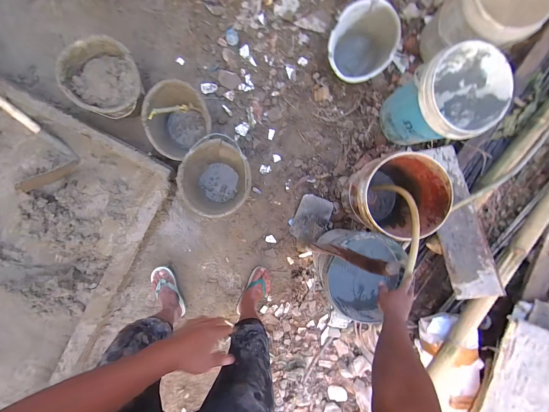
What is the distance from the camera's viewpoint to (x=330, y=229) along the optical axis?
1.18 metres

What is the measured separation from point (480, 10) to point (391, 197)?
2.406 feet

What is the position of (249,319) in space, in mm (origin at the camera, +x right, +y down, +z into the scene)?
(-97, 438, 915)

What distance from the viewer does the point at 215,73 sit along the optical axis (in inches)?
45.50

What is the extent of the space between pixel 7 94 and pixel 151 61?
0.60 metres

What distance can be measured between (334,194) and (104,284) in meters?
1.12

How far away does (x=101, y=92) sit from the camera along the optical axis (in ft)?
3.13

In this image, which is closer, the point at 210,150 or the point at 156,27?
the point at 210,150

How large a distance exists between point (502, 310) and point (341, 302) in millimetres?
860

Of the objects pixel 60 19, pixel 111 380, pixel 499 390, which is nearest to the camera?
pixel 111 380

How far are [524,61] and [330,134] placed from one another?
943 millimetres

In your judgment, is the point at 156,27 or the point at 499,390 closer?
the point at 499,390

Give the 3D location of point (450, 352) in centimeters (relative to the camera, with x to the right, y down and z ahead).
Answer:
(69.9, 58.0, 94.1)

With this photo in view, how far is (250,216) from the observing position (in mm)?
1173

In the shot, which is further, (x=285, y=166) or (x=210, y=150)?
(x=285, y=166)

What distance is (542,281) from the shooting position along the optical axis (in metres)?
1.14

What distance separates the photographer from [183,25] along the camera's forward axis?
113.9cm

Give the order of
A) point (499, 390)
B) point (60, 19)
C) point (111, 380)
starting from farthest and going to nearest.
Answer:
point (60, 19) → point (499, 390) → point (111, 380)

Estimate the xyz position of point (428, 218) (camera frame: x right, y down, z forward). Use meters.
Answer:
(0.591, 0.048, 0.910)

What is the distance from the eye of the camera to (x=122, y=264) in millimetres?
1044

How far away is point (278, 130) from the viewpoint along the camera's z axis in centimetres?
116.7

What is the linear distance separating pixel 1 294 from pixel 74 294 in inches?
19.95

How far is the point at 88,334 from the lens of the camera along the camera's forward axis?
3.390ft
